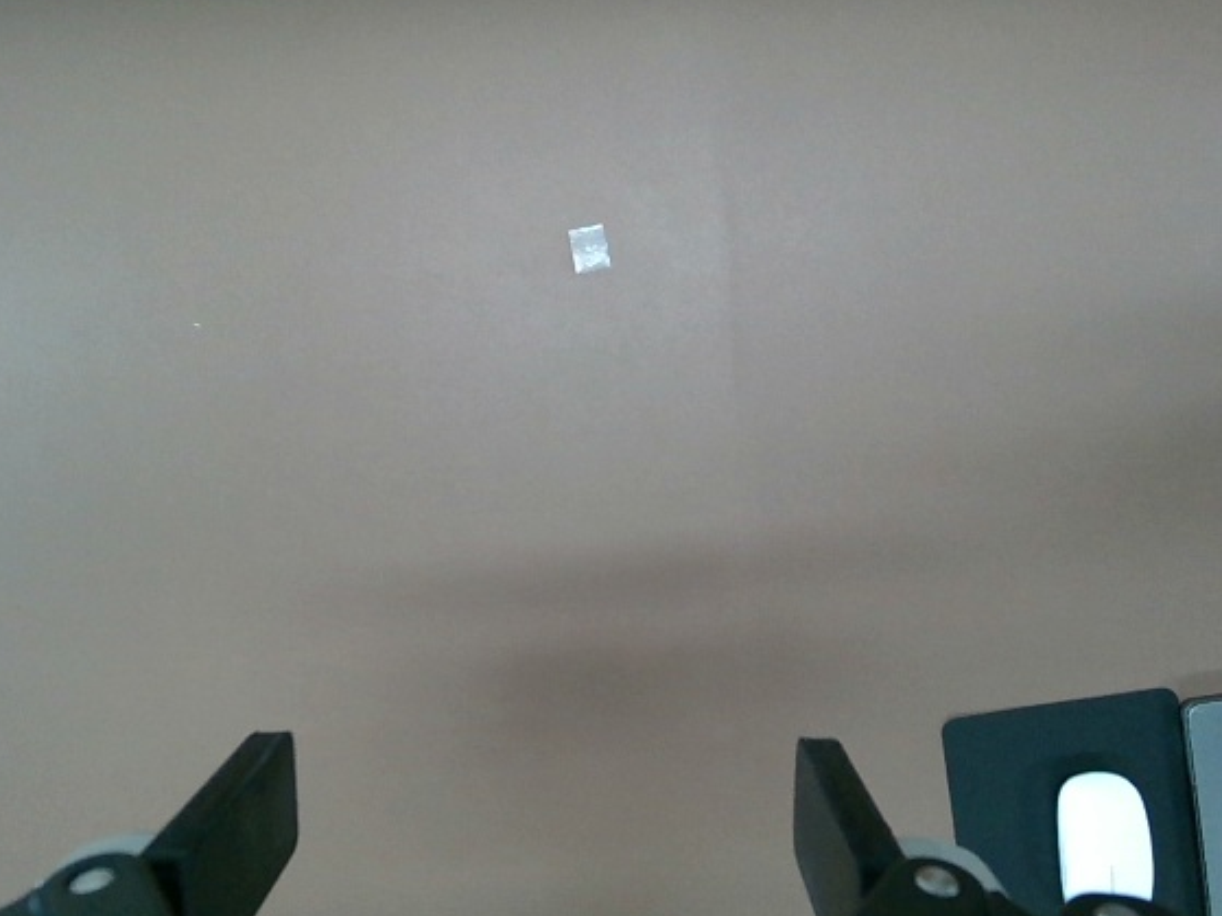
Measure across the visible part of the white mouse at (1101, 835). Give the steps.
True size ≈ 6.0 cm
Endpoints: (1060, 838), (1151, 833)
Size in the image = √((1151 − 1060)² + (838 − 833)²) = 91 px
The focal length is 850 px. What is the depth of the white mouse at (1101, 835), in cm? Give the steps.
Distance = focal length × true size / size in the image = 850 × 6.0 / 91 = 56.0 cm
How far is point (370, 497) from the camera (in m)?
0.593
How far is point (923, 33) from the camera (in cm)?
55.0
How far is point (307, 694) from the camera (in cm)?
60.6
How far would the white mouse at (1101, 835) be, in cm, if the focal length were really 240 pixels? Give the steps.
Distance = focal length × true size / size in the image = 240 × 6.0 / 91 = 15.8 cm
